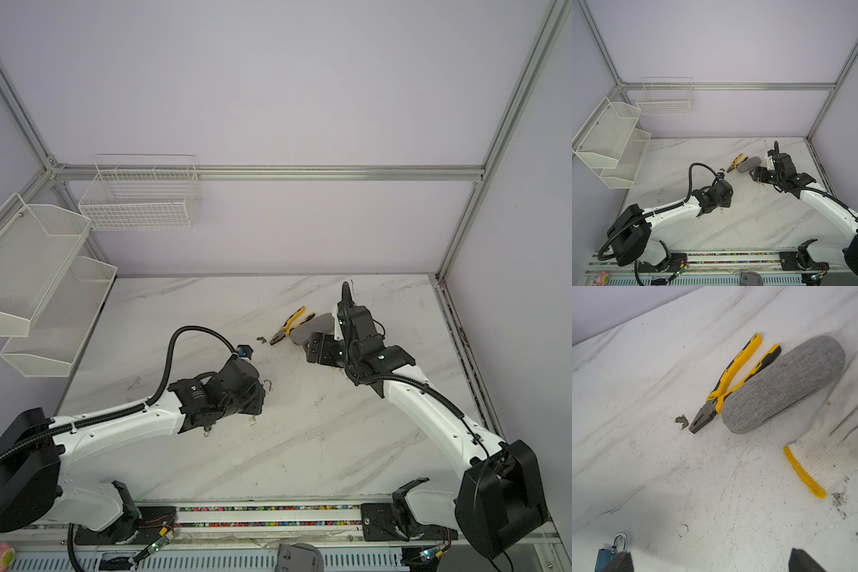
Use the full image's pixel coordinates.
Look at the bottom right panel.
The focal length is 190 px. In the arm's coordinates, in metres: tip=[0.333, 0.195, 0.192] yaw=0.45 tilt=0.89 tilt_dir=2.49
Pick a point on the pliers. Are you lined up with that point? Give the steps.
Pliers: pixel (729, 378)
Spot straight below the gripper: (773, 531)
Offset right in the picture ≈ -0.045 m
Offset up in the picture ≈ 0.214 m
Picture right, in the arm's axes = (cos(yaw), sin(yaw)) = (cos(0.45), sin(0.45)) = (0.900, 0.435)
Picture up, in the arm's axes = (-sin(yaw), cos(yaw)) = (-0.435, 0.900)
Move = offset right * picture right + offset up * picture up = -0.045 * (0.900, 0.435) + 0.214 * (-0.435, 0.900) = (-0.134, 0.173) m
Target = tip + move = (0.333, 0.195) + (-0.134, 0.173) = (0.199, 0.368) m
Length of the move = sqrt((-0.134)^2 + 0.173^2) = 0.219 m
Lined up (within 0.02 m)? 0.219 >= 0.02, so no
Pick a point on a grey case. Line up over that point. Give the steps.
Grey case: pixel (785, 384)
Spot straight below the gripper: (773, 531)
Offset right in the picture ≈ 0.038 m
Offset up in the picture ≈ 0.161 m
Picture right, in the arm's axes = (cos(yaw), sin(yaw)) = (cos(0.45), sin(0.45)) = (0.900, 0.435)
Picture up, in the arm's axes = (-sin(yaw), cos(yaw)) = (-0.435, 0.900)
Move = offset right * picture right + offset up * picture up = 0.038 * (0.900, 0.435) + 0.161 * (-0.435, 0.900) = (-0.036, 0.161) m
Target = tip + move = (0.333, 0.195) + (-0.036, 0.161) = (0.297, 0.356) m
Length of the move = sqrt((-0.036)^2 + 0.161^2) = 0.165 m
Lined up already (within 0.02 m)? 0.165 >= 0.02, so no
